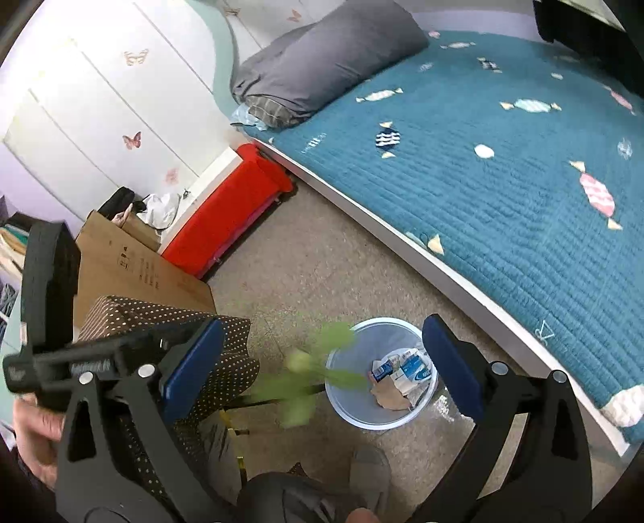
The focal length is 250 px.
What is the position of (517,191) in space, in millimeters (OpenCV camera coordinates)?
(330, -98, 320)

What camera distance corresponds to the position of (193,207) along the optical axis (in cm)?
116.8

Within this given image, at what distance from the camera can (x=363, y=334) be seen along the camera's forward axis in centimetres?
56.4

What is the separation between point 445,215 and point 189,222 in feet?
3.954

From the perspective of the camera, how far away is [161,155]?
1.171 metres

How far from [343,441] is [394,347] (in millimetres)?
361

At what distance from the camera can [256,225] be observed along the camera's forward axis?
1.438 meters

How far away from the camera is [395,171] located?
0.494m

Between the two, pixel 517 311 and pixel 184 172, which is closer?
pixel 517 311

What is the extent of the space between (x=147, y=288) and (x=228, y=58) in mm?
1287

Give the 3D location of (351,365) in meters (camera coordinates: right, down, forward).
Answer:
(0.072, 0.306, 0.594)

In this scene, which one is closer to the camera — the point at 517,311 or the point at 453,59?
the point at 517,311

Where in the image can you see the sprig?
[310,374]

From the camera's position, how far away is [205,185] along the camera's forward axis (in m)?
1.171

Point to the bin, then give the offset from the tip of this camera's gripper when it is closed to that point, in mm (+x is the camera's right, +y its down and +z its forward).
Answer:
(403, 419), offset (152, 296, 252)

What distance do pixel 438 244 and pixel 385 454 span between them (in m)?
0.644

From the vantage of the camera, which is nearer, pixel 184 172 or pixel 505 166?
pixel 505 166

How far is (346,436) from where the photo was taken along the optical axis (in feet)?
2.033

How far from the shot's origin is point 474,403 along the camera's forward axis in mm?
55
